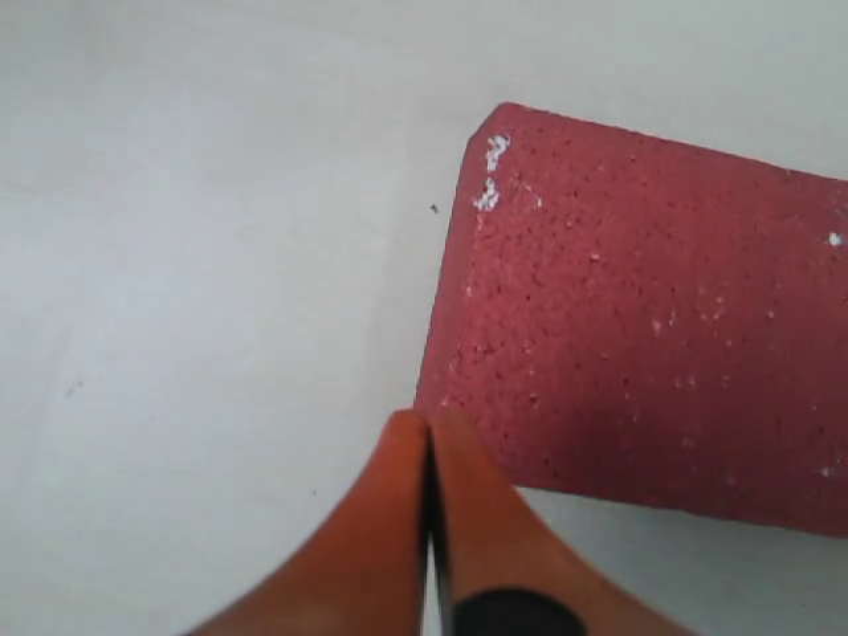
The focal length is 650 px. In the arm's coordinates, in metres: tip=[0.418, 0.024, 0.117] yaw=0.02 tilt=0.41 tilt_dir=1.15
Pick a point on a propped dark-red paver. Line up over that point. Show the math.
Propped dark-red paver: at (637, 338)
Where the gripper would land: (365, 375)
Gap right in the image ≈ 0.081 m
Gap up in the image ≈ 0.017 m
Image right, in the arm's axes = (cos(yaw), sin(yaw)) = (cos(0.02), sin(0.02)) = (1.000, 0.020)
Image up, in the arm's axes = (-sin(yaw), cos(yaw)) = (-0.020, 1.000)
Move = gap right · image right + gap up · image up = 0.081 · (1.000, 0.020) + 0.017 · (-0.020, 1.000) = (0.081, 0.019) m
Target = tip + move = (0.418, 0.024) + (0.081, 0.019) = (0.499, 0.043) m
Length of the move = √(0.081² + 0.019²) = 0.083 m
Lined up to begin with (within 0.02 m)? 0.083 ≥ 0.02, so no
